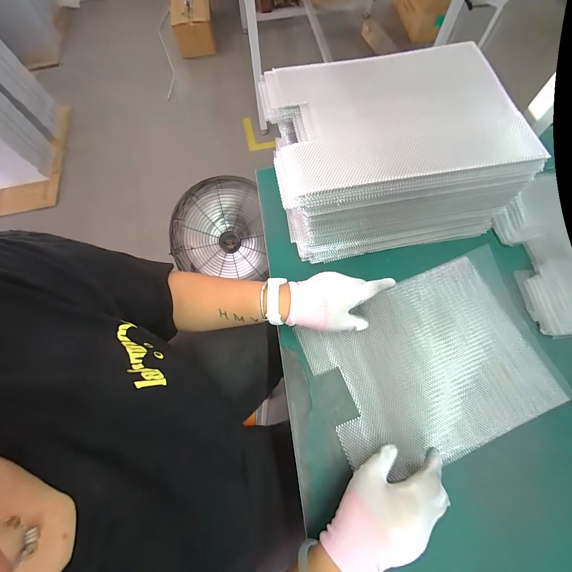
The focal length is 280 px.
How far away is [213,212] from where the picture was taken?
101.1cm

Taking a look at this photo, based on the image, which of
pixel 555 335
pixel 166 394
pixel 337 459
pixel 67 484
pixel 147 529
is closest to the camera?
pixel 67 484

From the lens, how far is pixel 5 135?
133.7cm

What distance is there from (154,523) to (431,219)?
50.4 centimetres

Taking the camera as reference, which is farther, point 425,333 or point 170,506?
point 425,333

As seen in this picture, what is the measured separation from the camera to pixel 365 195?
14.38 inches

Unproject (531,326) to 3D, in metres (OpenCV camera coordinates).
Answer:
(0.387, 0.065, 0.435)

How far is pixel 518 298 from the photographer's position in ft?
1.476

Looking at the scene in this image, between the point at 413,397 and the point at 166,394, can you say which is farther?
the point at 413,397

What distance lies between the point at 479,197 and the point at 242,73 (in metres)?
1.821

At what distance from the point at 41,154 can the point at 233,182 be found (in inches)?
49.74

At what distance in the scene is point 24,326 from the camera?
7.65 inches

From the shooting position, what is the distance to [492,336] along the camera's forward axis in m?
0.434

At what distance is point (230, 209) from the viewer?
3.308 ft

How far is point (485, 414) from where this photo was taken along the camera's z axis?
0.390 metres

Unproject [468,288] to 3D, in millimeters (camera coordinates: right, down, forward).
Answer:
(297, 4, 449)

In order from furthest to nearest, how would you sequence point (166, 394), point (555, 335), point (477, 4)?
point (477, 4) > point (555, 335) > point (166, 394)

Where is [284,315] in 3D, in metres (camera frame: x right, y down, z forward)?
(-0.002, 0.040, 0.377)

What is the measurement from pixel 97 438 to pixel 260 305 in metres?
0.225

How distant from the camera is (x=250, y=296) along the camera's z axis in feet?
1.273

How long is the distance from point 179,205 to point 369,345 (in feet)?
2.932

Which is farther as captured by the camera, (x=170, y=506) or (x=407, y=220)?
(x=407, y=220)

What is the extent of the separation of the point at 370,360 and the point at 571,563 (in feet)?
1.113
